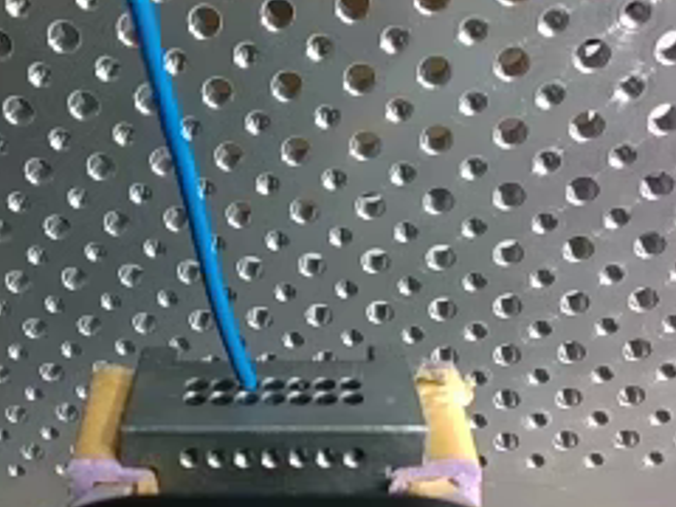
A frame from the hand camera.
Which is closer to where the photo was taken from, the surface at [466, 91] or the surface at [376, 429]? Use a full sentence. In the comparison between the surface at [466, 91] and the surface at [376, 429], the closer to the camera is the surface at [376, 429].
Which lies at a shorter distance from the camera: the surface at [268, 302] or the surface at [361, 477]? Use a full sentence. Between the surface at [268, 302] and the surface at [361, 477], the one that comes first in depth is the surface at [361, 477].
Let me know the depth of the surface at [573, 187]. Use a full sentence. The z-distance from the camera to the surface at [573, 187] is 255 millimetres.
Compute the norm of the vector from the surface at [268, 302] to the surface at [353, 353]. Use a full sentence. Going straight from the surface at [268, 302] to the surface at [353, 353] covers 35 millimetres.
